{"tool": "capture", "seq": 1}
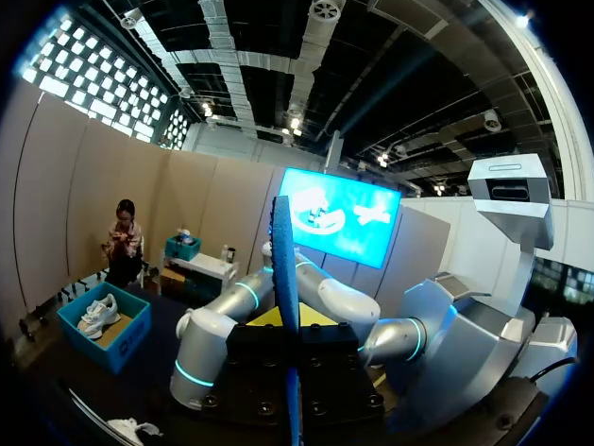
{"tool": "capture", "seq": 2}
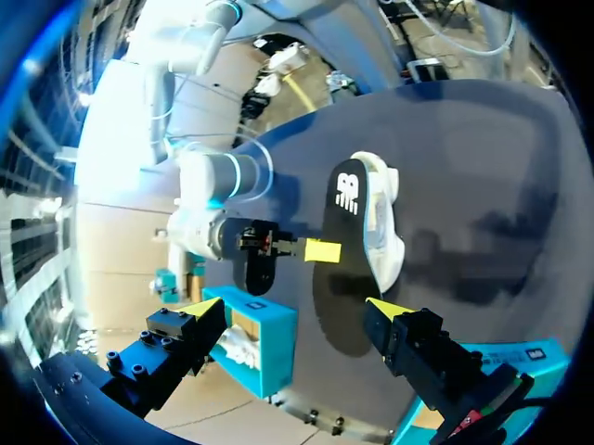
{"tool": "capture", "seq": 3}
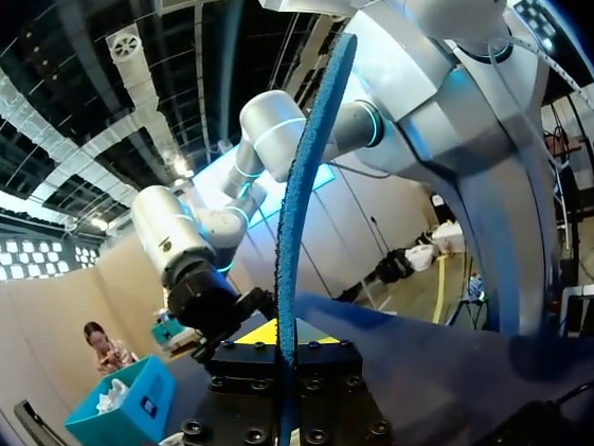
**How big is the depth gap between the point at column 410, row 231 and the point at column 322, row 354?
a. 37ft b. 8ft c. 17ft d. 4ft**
b.

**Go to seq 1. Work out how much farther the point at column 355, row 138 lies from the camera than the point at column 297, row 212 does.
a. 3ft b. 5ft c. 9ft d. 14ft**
d.

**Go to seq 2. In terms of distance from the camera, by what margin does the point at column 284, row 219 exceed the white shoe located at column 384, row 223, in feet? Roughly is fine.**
1ft

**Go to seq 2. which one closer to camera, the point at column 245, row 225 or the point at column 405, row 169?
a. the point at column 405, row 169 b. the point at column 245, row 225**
b.

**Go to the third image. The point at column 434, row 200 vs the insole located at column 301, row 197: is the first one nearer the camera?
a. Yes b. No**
b.

